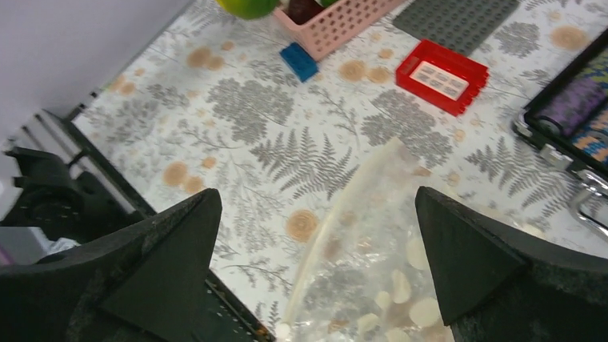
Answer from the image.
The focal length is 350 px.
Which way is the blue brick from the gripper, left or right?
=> left
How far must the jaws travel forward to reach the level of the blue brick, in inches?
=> 14.5 in
